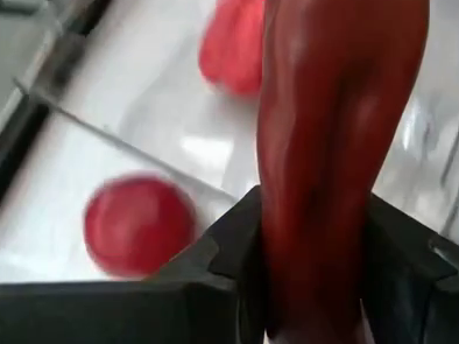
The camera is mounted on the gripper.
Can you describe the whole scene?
A shiny dark red item resembling a pepper is close to the camera, between the black jaws of a gripper. Behind it, out of focus, a round red object and another bright red object rest on a whitish surface. A dark edge runs across the upper left corner.
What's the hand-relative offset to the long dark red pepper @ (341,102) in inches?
Right 0.1 inches; up 1.5 inches; back 1.2 inches.
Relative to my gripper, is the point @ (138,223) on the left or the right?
Left.
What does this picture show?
A dark gripper holds a glossy, dark red object that looks like a long pepper, above a pale surface with other red items on it.
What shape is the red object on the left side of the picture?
Round
